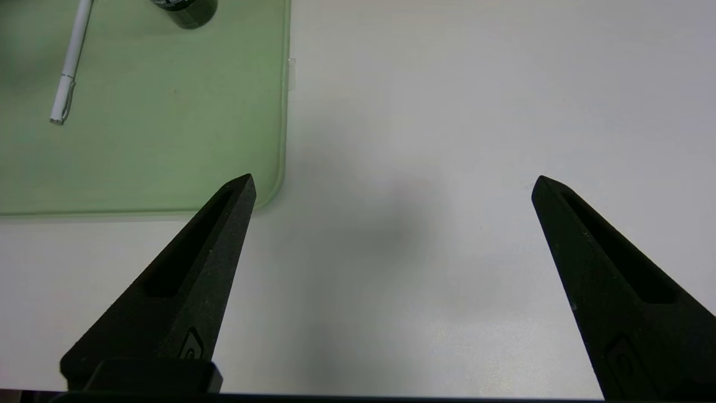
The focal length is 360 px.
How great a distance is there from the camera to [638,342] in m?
0.068

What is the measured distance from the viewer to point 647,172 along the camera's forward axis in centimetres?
26.7

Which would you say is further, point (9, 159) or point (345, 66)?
point (9, 159)

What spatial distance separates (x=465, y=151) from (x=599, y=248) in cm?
21.3

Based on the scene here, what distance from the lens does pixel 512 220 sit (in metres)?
0.274

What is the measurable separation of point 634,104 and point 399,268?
22.1 centimetres

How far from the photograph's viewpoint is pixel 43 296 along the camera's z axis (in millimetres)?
315

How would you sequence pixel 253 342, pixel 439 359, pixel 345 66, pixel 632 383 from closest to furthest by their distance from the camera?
1. pixel 632 383
2. pixel 439 359
3. pixel 253 342
4. pixel 345 66

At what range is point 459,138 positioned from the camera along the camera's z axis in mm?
291

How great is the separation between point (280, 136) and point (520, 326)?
0.239 metres

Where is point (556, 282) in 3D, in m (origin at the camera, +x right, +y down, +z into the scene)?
(0.142, 0.057, 0.262)

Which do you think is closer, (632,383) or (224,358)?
(632,383)

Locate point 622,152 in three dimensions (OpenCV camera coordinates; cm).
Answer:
(19.8, -3.9, 27.2)

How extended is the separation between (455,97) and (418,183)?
0.257 feet

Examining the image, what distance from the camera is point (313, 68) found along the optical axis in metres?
0.319

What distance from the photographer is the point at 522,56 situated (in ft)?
0.971

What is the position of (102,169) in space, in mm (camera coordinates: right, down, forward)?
(-234, -31, 326)

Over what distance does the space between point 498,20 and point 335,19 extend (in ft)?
0.463

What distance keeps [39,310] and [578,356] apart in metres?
0.436

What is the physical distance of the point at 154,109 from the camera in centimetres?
33.0

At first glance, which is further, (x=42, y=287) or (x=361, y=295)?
(x=42, y=287)

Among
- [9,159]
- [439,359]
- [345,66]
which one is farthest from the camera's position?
[9,159]

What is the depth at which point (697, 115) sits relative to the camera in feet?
0.884
